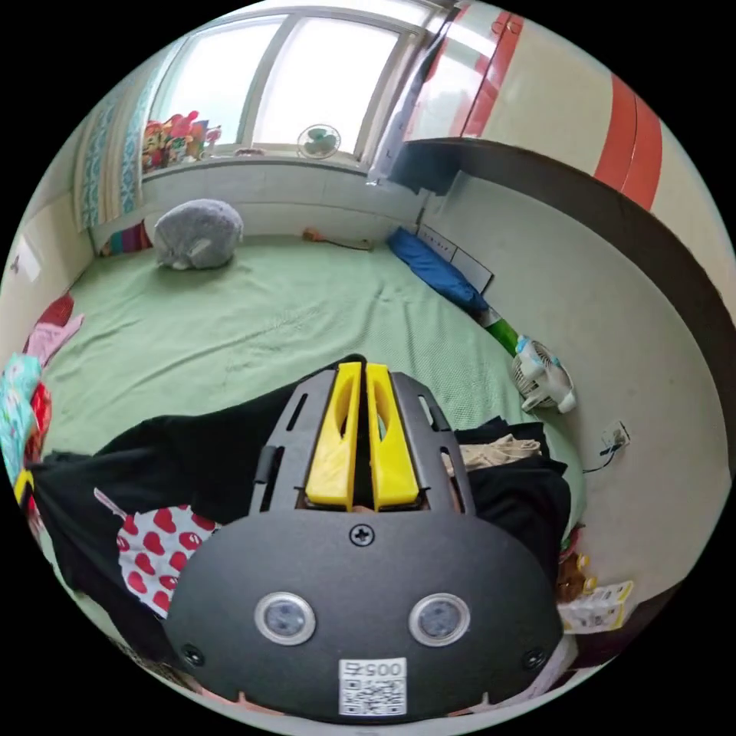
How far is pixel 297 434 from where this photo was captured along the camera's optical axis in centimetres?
7.6

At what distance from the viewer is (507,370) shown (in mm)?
661

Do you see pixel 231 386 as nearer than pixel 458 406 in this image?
Yes

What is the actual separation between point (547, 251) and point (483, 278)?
1.132ft

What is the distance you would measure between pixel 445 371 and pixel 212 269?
3.069ft

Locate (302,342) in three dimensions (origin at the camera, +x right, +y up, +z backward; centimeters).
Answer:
(-17.0, 6.9, -51.7)

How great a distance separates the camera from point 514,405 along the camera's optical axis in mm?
558

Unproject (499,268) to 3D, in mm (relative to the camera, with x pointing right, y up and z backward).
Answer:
(592, 463, -813)

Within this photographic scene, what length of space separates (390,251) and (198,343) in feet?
3.665

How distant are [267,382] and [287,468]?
0.398 m

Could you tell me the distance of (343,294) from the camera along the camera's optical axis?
2.330 ft

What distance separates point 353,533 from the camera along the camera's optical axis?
4.6 centimetres

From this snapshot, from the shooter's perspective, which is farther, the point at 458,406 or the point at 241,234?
the point at 241,234

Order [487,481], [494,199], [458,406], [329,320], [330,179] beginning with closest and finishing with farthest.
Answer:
[487,481] < [458,406] < [329,320] < [494,199] < [330,179]

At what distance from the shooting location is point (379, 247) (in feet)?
3.815

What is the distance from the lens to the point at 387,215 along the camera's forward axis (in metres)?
1.121

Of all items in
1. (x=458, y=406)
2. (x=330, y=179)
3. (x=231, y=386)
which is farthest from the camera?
(x=330, y=179)

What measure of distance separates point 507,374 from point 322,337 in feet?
2.009

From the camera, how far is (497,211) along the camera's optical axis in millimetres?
733

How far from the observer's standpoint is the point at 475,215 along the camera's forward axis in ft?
2.775

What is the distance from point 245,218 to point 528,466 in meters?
1.431

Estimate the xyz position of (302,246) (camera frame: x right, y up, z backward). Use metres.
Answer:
(-0.342, 0.618, -0.941)
